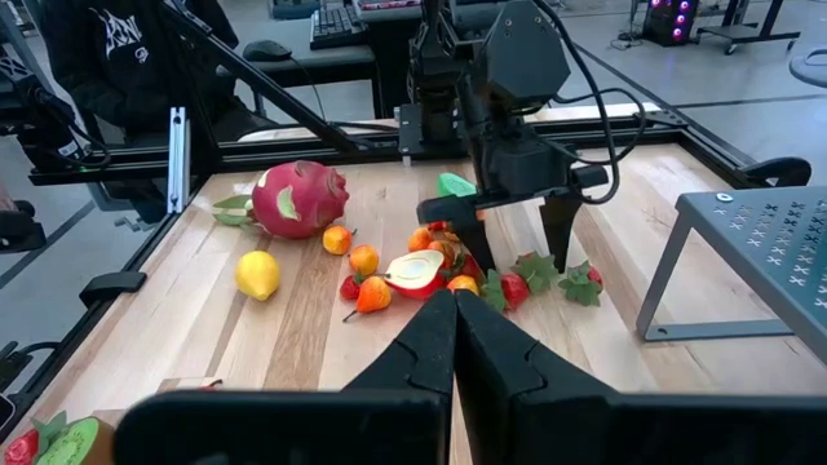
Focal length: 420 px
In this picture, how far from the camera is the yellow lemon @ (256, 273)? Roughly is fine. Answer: Roughly 40cm.
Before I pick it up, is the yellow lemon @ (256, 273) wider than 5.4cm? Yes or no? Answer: No
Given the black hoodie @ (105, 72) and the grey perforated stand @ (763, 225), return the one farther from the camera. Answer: Looks like the black hoodie.
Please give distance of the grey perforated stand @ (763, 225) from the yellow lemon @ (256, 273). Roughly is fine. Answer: Best guess: 39cm.
